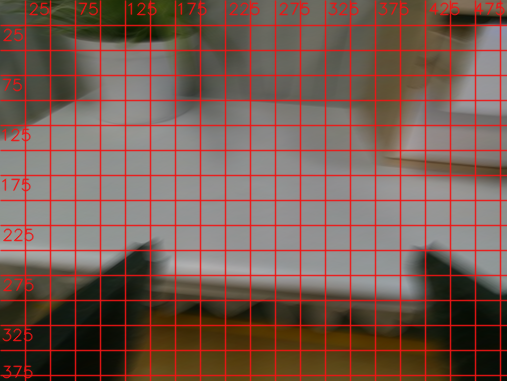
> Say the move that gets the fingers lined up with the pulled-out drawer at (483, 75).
21.4 cm to the right; 1.5 cm up
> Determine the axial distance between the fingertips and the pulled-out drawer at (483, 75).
Approx. 24.2 cm
